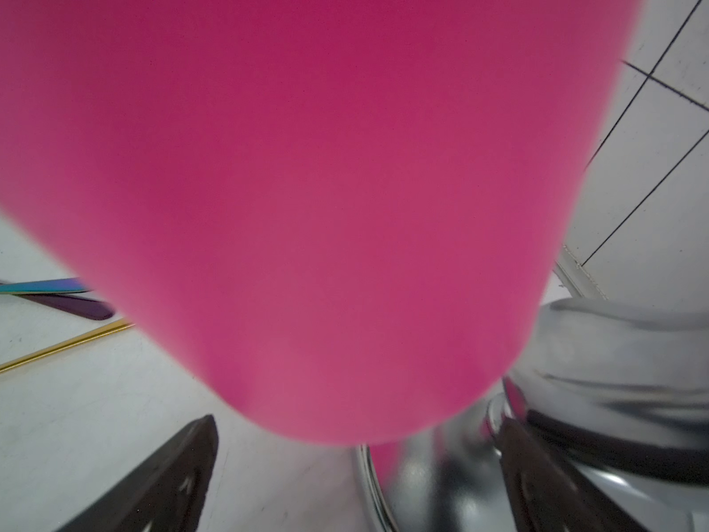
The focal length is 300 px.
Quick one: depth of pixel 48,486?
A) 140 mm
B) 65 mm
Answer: A
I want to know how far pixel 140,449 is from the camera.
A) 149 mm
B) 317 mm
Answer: A
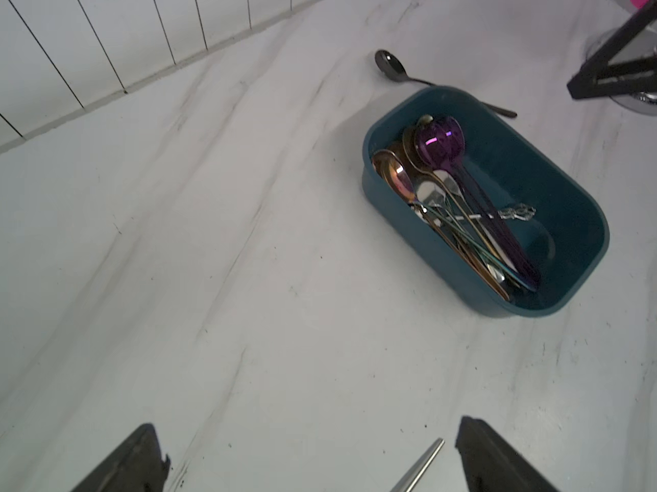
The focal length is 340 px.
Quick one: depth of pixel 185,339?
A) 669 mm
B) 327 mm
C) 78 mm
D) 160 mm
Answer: B
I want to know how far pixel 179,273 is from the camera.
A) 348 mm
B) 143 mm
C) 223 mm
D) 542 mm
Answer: A
